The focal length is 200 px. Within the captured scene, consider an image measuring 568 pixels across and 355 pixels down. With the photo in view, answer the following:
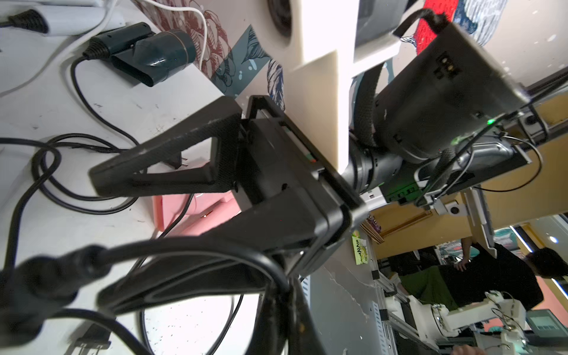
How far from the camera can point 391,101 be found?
131mm

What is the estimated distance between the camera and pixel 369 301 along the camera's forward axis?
0.663 meters

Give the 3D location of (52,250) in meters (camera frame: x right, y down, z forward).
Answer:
(-0.236, 0.074, 0.204)

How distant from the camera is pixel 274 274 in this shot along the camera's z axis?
0.077 metres

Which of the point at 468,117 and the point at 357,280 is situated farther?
the point at 357,280

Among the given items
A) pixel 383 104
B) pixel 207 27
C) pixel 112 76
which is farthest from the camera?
pixel 207 27

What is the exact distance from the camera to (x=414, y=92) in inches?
4.64

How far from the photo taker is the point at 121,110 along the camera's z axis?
0.318 meters

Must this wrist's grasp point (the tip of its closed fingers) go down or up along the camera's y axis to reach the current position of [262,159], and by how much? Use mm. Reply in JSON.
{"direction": "up", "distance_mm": 58}

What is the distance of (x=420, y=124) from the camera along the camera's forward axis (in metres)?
0.120

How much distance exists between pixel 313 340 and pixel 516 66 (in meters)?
0.756

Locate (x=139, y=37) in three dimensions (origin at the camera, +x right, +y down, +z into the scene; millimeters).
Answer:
(-264, -235, 367)

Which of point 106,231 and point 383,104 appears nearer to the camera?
point 383,104

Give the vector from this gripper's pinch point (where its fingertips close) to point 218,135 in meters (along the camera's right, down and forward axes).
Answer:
(-0.037, -0.071, 0.020)

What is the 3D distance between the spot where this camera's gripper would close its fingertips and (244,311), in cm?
29.2

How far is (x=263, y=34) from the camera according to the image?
0.068m

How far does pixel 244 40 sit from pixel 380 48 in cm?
53.6

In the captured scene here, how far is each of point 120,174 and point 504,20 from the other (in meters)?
0.704

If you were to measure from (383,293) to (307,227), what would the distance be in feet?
2.972

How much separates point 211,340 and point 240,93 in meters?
0.557

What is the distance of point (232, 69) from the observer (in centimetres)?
56.4

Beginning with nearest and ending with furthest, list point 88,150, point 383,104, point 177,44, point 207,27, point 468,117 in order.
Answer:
point 468,117
point 383,104
point 88,150
point 177,44
point 207,27

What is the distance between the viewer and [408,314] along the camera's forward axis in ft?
2.668

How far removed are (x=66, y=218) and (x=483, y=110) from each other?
370 millimetres

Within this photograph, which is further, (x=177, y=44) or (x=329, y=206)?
(x=177, y=44)

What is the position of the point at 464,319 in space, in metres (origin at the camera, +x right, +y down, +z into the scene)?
(0.765, 0.577, 0.838)

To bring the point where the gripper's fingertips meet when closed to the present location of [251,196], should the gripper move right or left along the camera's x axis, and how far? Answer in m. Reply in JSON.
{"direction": "left", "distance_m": 0.021}
